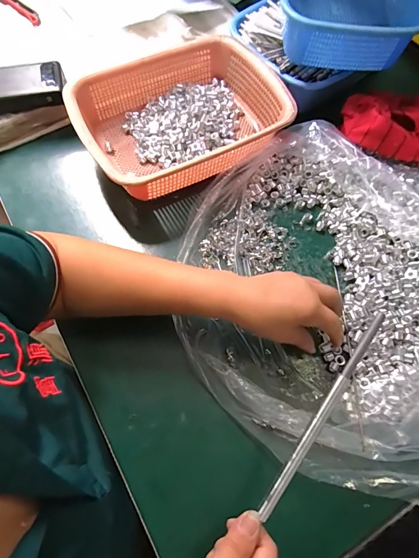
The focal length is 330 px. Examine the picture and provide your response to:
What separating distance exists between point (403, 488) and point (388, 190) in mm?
369

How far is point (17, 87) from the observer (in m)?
0.476

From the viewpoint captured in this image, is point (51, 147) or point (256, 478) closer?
point (256, 478)

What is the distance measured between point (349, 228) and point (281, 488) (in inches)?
13.43

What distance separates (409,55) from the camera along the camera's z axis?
672 millimetres

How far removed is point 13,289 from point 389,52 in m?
0.555

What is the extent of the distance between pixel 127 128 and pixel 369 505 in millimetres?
595

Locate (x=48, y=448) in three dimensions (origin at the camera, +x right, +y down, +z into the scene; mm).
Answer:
(-106, 112, 217)

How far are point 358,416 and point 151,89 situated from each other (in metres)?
0.559

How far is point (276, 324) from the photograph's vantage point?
341 mm

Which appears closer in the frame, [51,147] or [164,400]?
[164,400]

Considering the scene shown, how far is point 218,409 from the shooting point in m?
0.385

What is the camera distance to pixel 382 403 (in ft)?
1.225

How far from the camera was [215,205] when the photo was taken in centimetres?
47.5

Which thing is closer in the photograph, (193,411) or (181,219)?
(193,411)

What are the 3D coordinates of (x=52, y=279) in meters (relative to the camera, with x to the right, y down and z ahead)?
(-0.150, 0.001, 0.319)

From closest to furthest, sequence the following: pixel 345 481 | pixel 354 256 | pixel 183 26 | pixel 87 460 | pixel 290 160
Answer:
pixel 87 460, pixel 345 481, pixel 354 256, pixel 290 160, pixel 183 26

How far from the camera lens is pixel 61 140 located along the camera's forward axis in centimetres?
53.1

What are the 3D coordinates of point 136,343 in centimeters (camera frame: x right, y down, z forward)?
(-9.2, 8.2, 41.9)

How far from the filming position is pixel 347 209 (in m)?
0.479

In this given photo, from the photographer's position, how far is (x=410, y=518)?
337 mm

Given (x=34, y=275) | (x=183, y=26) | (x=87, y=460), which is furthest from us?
(x=183, y=26)

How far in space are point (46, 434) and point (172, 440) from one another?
178 mm
